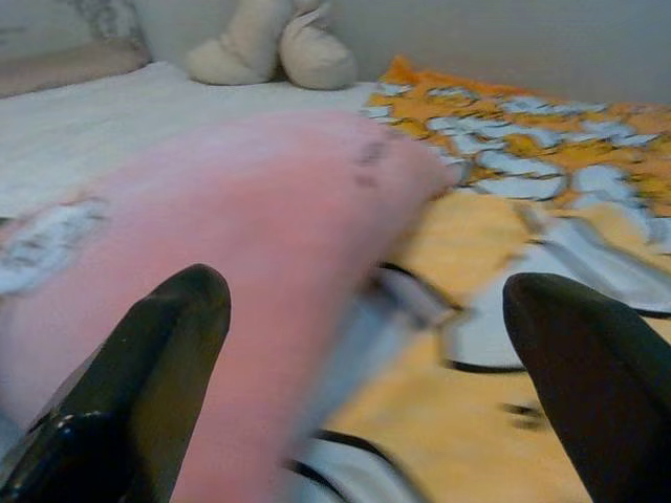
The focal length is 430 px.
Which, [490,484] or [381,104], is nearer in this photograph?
[490,484]

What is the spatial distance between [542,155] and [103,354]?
75.0 centimetres

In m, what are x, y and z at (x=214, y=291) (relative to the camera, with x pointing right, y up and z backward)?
(-0.027, -0.010, -0.094)

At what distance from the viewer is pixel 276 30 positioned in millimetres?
1076

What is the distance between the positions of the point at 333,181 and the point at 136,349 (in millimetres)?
233

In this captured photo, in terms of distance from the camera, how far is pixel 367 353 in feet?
0.99

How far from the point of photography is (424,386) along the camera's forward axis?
24.1 centimetres

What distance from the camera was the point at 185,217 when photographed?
9.79 inches

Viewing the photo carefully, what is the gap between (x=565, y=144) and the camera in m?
0.75

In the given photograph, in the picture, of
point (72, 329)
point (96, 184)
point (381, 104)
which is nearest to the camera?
point (72, 329)

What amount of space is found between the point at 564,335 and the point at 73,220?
26.8 cm

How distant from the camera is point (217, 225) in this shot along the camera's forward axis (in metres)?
0.24

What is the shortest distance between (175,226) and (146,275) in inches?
1.39

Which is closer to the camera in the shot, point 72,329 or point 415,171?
point 72,329

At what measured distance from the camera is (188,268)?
0.10m

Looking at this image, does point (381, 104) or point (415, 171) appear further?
point (381, 104)

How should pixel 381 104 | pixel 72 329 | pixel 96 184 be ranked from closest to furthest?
pixel 72 329, pixel 96 184, pixel 381 104

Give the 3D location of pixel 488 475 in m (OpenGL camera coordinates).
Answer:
(0.075, -0.112, -0.208)

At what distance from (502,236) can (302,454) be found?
0.24 meters

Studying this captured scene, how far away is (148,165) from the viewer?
0.991 ft

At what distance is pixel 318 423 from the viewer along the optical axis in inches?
9.85

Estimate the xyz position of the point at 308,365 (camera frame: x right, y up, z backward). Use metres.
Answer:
(-0.014, -0.061, -0.220)

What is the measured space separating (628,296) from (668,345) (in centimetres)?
23.0
